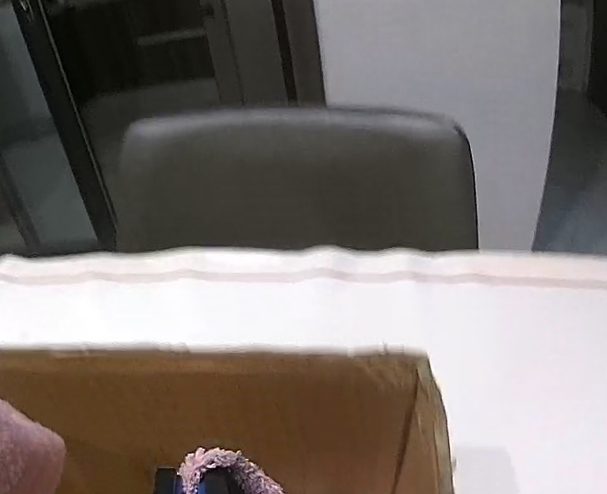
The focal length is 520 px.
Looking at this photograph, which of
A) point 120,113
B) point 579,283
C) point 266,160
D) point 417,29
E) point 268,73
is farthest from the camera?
point 120,113

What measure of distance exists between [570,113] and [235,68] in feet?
7.24

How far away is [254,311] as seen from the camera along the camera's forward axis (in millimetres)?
424

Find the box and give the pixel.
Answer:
[420, 464]

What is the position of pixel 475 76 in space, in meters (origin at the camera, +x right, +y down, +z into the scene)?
(0.424, -0.416, 1.150)

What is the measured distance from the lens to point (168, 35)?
2.95 meters

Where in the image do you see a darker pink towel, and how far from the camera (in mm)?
(257, 493), 112 mm

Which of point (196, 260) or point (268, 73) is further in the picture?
point (268, 73)

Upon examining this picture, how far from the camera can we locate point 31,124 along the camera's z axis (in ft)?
4.72

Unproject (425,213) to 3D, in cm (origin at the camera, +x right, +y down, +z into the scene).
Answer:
(11.6, -3.4, 47.9)

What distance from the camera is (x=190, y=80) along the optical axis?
3.12 m

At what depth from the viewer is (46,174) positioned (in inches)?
61.28

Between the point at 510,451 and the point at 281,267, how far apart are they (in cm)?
25.4

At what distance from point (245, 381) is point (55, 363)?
8.1 cm

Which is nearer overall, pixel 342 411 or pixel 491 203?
pixel 342 411

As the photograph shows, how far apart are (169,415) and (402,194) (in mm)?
337

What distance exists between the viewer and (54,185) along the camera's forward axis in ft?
5.20

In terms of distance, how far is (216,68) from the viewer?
146.3cm

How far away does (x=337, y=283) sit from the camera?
446 mm
